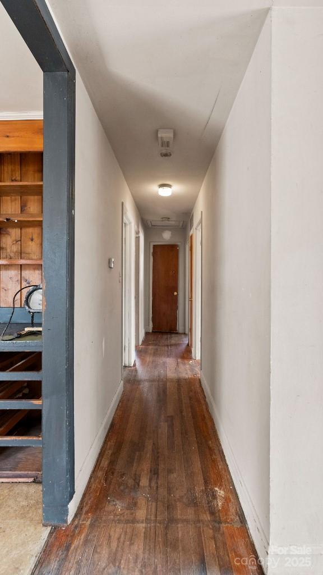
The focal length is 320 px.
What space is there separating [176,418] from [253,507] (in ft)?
4.44

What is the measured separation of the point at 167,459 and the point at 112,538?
0.74m

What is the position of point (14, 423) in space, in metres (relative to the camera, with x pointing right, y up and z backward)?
(-1.04, -0.96, -2.29)

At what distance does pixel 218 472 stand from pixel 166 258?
558cm

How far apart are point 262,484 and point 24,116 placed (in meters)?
2.57

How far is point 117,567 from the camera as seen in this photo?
4.46 ft

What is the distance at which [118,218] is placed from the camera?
317 cm

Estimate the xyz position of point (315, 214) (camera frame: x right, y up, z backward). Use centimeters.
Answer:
(63, 30, -131)

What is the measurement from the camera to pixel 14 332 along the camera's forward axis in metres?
2.13

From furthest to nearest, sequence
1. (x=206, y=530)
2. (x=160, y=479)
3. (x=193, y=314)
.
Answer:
(x=193, y=314) → (x=160, y=479) → (x=206, y=530)

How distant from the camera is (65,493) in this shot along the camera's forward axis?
159cm

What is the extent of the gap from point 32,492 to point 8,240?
1763 millimetres

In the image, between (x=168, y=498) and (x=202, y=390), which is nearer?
(x=168, y=498)

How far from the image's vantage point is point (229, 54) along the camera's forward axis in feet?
5.36

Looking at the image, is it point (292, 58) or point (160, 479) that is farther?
point (160, 479)

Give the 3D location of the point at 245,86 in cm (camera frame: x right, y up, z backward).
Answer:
(46, 110, -178)

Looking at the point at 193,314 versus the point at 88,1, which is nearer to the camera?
the point at 88,1

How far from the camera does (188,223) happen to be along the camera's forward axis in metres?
6.19

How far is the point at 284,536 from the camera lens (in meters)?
1.31

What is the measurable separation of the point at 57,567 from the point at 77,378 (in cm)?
80

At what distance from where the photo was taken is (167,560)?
140cm

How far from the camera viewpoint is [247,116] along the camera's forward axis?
1.75 meters

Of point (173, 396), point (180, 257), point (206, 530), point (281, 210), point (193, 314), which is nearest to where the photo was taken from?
point (281, 210)
